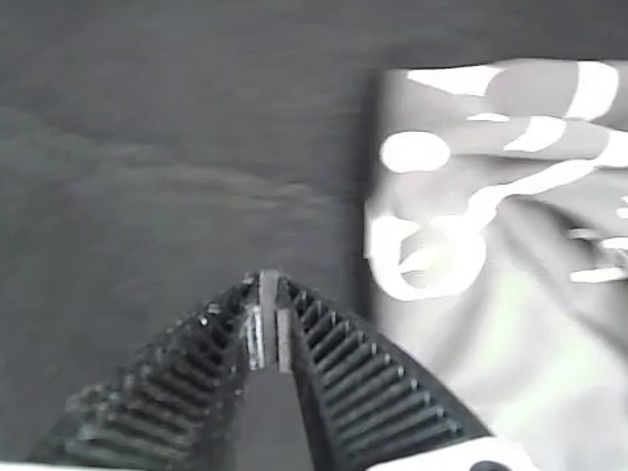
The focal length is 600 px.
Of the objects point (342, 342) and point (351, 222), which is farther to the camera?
point (351, 222)

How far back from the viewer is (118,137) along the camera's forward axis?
179 millimetres

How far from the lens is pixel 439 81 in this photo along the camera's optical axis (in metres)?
0.17

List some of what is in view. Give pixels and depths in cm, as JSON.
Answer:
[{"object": "shirt", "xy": [578, 282], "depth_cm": 18.0}]

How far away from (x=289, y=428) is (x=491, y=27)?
0.15 m

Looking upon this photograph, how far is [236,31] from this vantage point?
0.555ft

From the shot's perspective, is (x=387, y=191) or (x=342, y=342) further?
(x=387, y=191)

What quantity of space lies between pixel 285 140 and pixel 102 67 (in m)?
0.06

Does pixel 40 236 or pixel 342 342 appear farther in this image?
pixel 40 236

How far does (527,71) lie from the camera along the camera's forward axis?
17.2cm

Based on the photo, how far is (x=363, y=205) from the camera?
189 millimetres

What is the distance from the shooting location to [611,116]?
7.04 inches

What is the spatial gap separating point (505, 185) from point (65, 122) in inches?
5.10

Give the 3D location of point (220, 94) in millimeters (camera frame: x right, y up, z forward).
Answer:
(-27, 42, 175)

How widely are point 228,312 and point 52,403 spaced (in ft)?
0.42

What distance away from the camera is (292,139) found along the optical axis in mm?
181

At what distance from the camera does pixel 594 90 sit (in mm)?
173

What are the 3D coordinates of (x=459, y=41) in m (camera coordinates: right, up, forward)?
(0.043, 0.057, 0.172)
